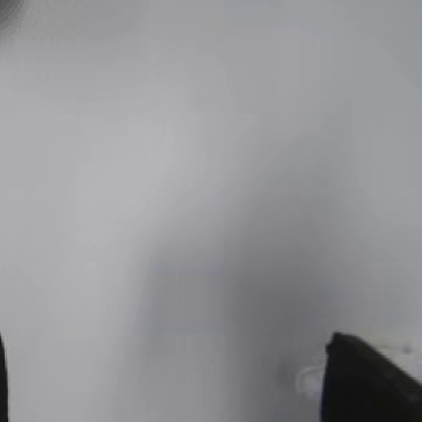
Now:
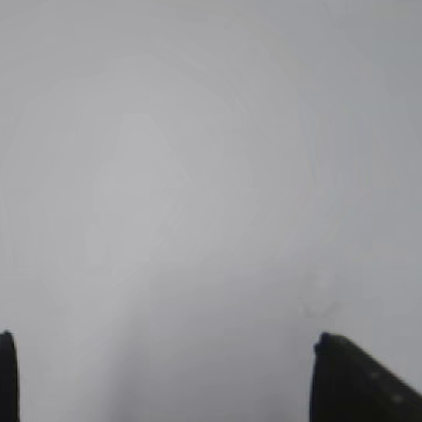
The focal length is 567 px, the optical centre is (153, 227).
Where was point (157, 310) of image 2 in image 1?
out of view
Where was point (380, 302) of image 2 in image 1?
out of view
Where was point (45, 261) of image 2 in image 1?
out of view
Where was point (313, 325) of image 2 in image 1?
out of view
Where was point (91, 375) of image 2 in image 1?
out of view
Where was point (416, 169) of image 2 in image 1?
out of view
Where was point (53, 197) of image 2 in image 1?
out of view
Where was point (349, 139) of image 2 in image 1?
out of view
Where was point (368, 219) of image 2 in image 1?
out of view
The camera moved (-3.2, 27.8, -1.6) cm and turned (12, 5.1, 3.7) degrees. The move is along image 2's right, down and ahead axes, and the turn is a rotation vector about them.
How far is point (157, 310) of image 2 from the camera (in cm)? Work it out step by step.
Match in image 1: out of view, so can't triangulate
Depth by eye ≈ 28.4 cm
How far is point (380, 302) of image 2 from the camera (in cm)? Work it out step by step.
Match in image 1: out of view, so can't triangulate
Depth by eye ≈ 27.9 cm
